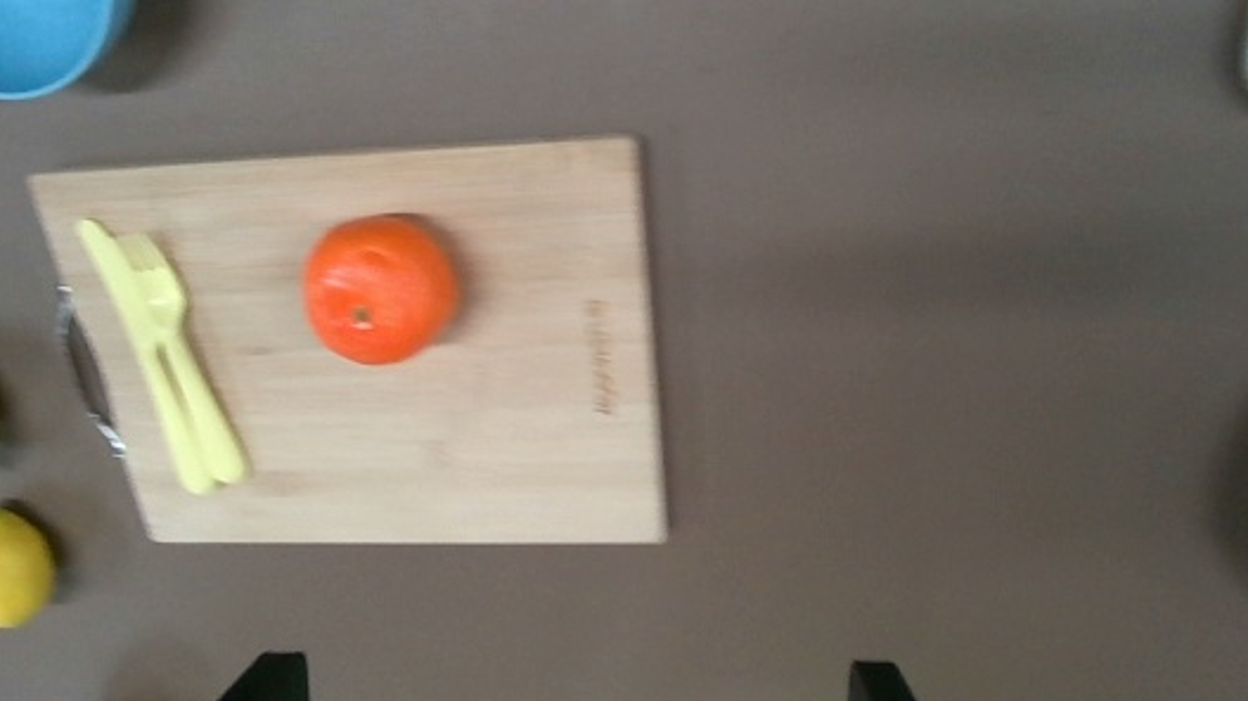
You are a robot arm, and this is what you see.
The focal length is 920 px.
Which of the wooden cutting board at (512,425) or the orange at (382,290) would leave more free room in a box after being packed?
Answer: the orange
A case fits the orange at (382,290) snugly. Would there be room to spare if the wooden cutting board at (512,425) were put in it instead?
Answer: no
